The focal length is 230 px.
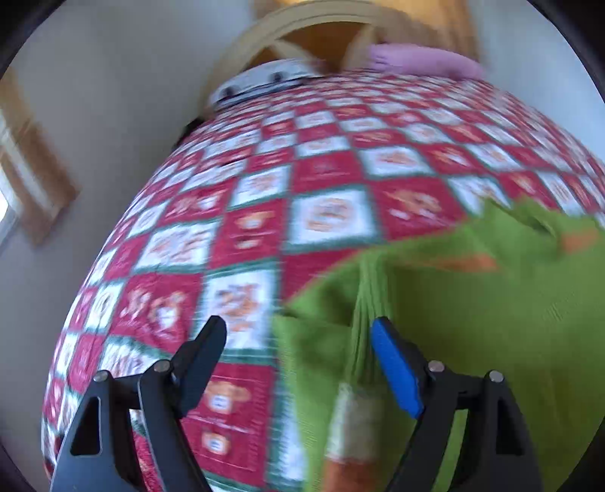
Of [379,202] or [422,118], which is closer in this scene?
[379,202]

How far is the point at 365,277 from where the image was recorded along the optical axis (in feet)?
0.457

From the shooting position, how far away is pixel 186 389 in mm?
64

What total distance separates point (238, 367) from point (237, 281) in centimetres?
7.8

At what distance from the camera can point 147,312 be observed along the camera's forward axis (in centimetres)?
21.1

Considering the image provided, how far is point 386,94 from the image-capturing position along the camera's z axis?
475 mm

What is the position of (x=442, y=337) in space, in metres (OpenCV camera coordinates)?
(0.090, 0.049, 0.115)

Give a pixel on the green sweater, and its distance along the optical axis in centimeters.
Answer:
[473, 322], 11.2 centimeters

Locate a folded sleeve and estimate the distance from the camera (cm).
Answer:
(359, 379), 10.9 cm

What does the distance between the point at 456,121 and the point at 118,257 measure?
0.649 meters

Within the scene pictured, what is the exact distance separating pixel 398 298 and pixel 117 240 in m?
0.471

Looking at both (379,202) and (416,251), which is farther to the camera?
(379,202)

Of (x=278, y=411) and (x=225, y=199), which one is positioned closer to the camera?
(x=278, y=411)

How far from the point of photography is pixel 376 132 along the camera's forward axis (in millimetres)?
317

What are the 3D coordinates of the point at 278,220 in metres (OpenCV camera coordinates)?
(-0.017, -0.038, 0.234)

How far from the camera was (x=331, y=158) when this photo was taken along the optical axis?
0.287 meters

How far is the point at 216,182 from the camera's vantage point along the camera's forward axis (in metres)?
0.351

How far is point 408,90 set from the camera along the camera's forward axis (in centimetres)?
47.8

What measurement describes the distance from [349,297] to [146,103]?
1.851 meters
